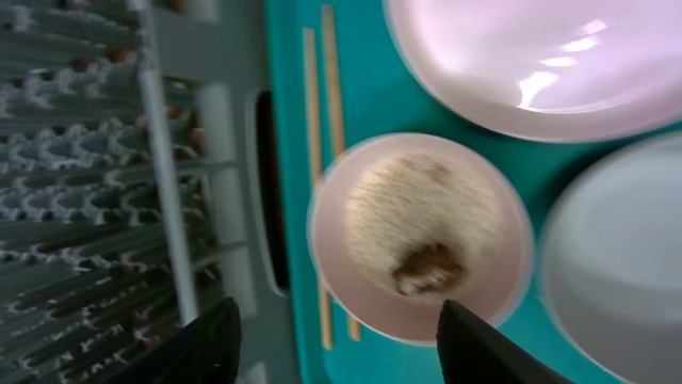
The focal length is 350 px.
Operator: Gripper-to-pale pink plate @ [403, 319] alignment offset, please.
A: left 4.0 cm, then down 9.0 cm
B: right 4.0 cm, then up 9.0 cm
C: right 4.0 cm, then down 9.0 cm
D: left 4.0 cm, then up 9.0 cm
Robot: C
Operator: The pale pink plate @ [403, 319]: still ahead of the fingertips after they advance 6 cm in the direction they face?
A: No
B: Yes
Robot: B
